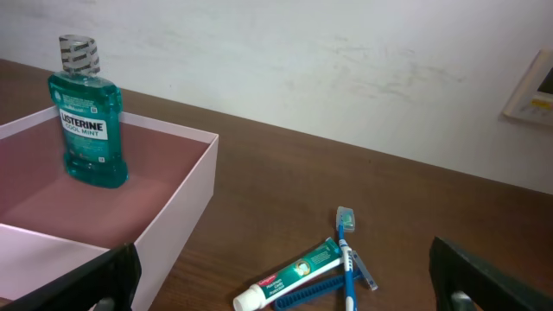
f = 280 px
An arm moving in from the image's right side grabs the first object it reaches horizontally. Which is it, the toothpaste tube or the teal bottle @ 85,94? the toothpaste tube
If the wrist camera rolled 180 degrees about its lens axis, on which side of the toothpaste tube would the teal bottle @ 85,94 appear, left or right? right
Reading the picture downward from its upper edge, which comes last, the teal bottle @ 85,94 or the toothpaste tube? the toothpaste tube
